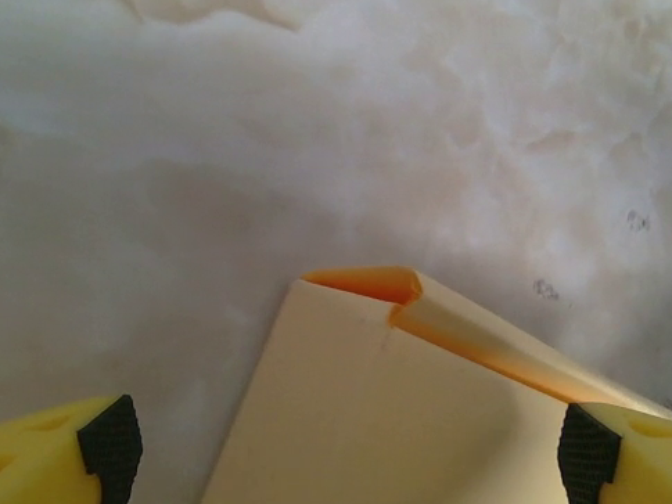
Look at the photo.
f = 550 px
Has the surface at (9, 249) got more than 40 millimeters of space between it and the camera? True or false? true
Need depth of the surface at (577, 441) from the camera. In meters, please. 0.089 meters
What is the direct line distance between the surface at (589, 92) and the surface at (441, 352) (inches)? 4.8 inches
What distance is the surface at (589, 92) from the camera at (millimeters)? 176 millimeters
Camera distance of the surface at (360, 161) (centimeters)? 13.4 centimeters
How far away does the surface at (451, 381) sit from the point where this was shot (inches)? 4.1 inches
